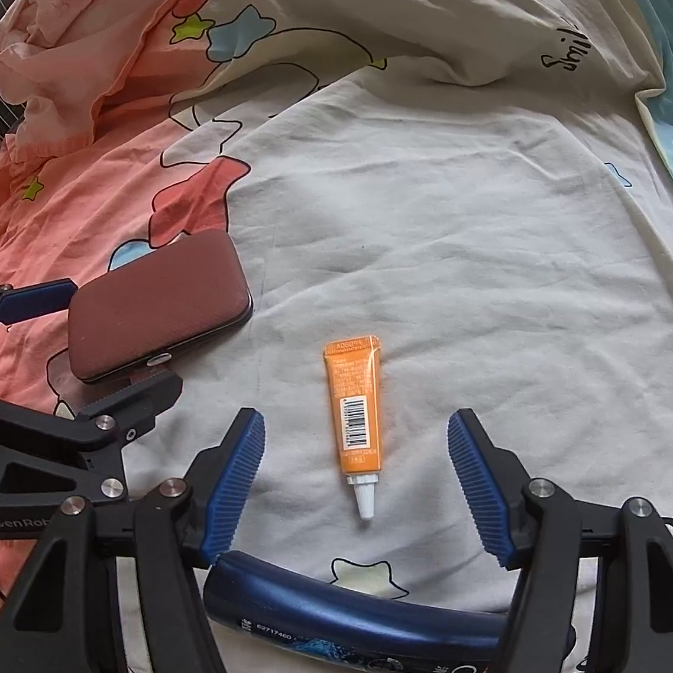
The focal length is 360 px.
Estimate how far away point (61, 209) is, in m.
0.225
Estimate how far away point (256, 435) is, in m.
0.115
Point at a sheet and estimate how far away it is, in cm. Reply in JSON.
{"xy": [402, 111], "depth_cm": 21.2}
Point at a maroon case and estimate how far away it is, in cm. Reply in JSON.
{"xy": [182, 293], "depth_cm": 16.5}
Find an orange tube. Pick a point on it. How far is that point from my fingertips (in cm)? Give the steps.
Where the fingertips would meet: pixel (358, 422), depth ~ 12.9 cm
Orange tube: pixel (353, 362), depth ~ 15.3 cm
Ahead = object depth - fingertip depth = 15.3 - 12.9 = 2.4 cm
Right of the fingertips ~ -0.2 cm
Down from the fingertips ~ -2.0 cm
Straight-line distance = sqrt(ahead**2 + right**2 + down**2) = sqrt(2.4**2 + (-0.2)**2 + (-2.0)**2) = 3.1 cm
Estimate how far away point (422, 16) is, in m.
0.178
